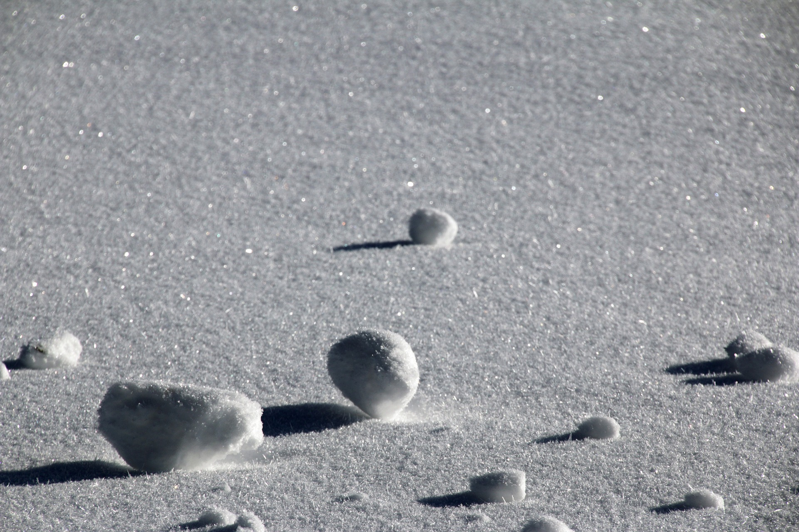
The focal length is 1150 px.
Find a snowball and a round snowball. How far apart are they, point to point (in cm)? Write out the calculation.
Snowball: at (177, 425), depth: about 91.9 cm
Round snowball: at (375, 372), depth: about 98.7 cm
Offset across the image: about 16.2 cm
Depth offset = 98.7 - 91.9 = 6.8 cm
Total distance = sqrt(offset across the image^2 + depth offset^2) = sqrt(16.2^2 + 6.8^2) = 17.6 cm
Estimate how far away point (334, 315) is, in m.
1.220
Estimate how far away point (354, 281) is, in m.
1.291
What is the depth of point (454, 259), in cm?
134.1
